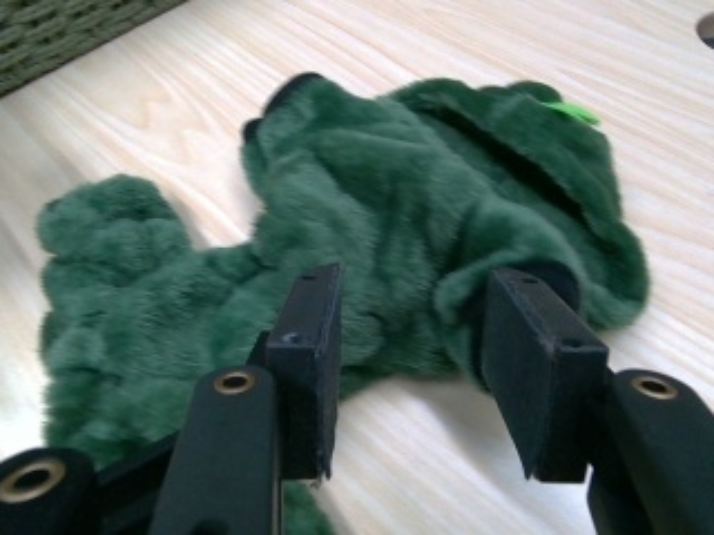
[INFO] the spot at (x=706, y=195) camera depth: 8.5 inches
[INFO] depth separation the spot at (x=527, y=409) to the spot at (x=14, y=255): 6.0 inches
[INFO] the spot at (x=391, y=237) camera range: 6.6 inches
[INFO] the spot at (x=326, y=275) camera depth: 3.8 inches
[INFO] the spot at (x=552, y=94) z distance from camera: 8.7 inches
[INFO] estimated depth of the spot at (x=556, y=25): 11.6 inches
[INFO] 3D distance between the spot at (x=527, y=409) and the spot at (x=706, y=195): 7.8 inches
